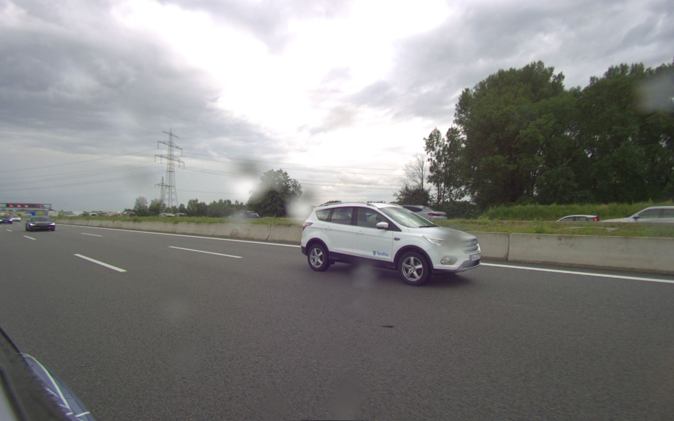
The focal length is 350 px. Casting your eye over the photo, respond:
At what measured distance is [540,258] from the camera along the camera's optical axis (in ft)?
31.7

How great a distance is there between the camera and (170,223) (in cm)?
2820

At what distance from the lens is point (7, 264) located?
35.8 feet

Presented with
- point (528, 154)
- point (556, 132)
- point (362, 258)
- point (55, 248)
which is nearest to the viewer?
point (362, 258)

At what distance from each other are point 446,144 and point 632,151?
27.6 m

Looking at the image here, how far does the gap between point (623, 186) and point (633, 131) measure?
34.7ft

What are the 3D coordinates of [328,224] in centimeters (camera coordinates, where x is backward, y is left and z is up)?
(-856, 9, -35)

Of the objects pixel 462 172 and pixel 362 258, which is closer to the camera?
pixel 362 258

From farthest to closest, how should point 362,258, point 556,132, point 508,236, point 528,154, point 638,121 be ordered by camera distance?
1. point 528,154
2. point 556,132
3. point 638,121
4. point 508,236
5. point 362,258

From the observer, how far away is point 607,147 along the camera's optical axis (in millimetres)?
58171

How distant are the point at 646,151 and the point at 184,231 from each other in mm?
71541

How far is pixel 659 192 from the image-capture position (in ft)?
191

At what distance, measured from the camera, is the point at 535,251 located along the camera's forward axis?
9849mm

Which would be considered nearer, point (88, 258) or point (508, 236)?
point (508, 236)

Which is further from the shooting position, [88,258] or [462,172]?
[462,172]

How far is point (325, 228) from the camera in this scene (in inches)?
342

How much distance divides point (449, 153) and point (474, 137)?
465 inches

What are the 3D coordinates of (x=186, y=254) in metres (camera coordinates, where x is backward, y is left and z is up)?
(-12.84, 5.34, -1.62)

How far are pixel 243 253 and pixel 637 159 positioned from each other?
66.7 metres

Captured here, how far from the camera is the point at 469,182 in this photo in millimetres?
70264

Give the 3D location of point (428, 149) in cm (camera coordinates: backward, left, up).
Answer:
(-6320, -1753, 1053)

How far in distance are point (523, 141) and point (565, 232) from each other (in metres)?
59.9

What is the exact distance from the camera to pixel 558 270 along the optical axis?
27.5ft
